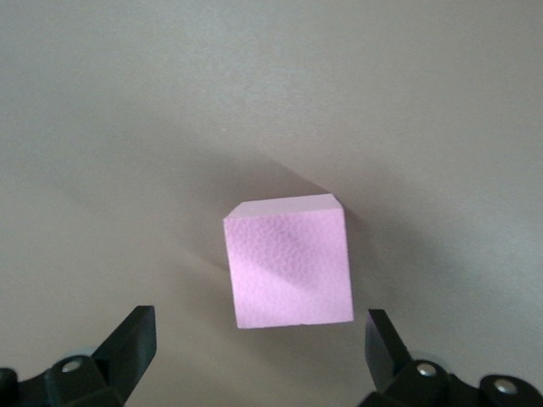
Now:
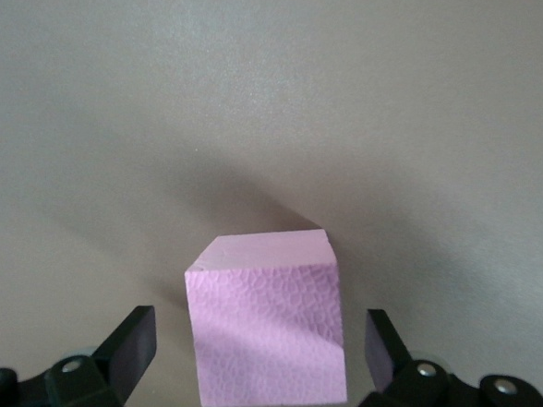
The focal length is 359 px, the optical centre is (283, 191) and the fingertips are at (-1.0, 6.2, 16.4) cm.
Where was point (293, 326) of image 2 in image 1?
[309, 259]
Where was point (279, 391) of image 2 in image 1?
[298, 313]
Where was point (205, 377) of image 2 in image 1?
[239, 303]
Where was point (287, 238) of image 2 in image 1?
[302, 199]
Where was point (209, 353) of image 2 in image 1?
[243, 282]
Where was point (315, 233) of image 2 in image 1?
[324, 196]
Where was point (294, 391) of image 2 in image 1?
[310, 313]
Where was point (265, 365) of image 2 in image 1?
[287, 292]
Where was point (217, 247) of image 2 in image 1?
[245, 207]
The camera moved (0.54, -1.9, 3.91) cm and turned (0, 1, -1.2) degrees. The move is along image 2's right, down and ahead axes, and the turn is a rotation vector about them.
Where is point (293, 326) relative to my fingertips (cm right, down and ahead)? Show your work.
Match in image 1: (309, 259)
Lens distortion: small
Without the rotation = (309, 259) rotated by (0, -1, 1.2) degrees = (301, 259)
Parallax in y = 259 - 326 = -67 px
Pixels from centre = 259 - 191 = 68 px
Depth = (focal length * move down - pixels from centre * move ahead) / parallax = (359 * (-1.9) - 68 * 3.91) / (-67) = (-682.1 - 265.88) / (-67) = -947.98 / (-67) = 14.1 cm
Right of the camera = (x - centre x) * depth / focal length = (293 - 283) * 14.1 / 359 = 0.4 cm
Down from the camera = (y - centre y) * depth / focal length = (326 - 191) * 14.1 / 359 = 5.3 cm
Offset = (right, down, depth) - fingertips = (0.4, 5.3, 14.1) - (-1.0, 6.2, 16.4) = (1.4, -0.9, -2.3) cm
Would closing now pinch that exact spot? maybe
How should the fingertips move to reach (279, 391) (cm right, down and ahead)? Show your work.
Match in image 1: (298, 313)
Lens distortion: small
Without the rotation = (298, 313) rotated by (0, -1, 1.2) degrees = (289, 313)
Parallax in y = 313 - 391 = -78 px
Pixels from centre = 313 - 191 = 122 px
Depth = (focal length * move down - pixels from centre * move ahead) / parallax = (359 * (-1.9) - 122 * 3.91) / (-78) = (-682.1 - 477.02) / (-78) = -1159.12 / (-78) = 14.9 cm
Right of the camera = (x - centre x) * depth / focal length = (279 - 283) * 14.9 / 359 = -0.2 cm
Down from the camera = (y - centre y) * depth / focal length = (391 - 191) * 14.9 / 359 = 8.3 cm
Offset = (right, down, depth) - fingertips = (-0.2, 8.3, 14.9) - (-1.0, 6.2, 16.4) = (0.8, 2.1, -1.5) cm
Would closing now pinch that exact spot? no
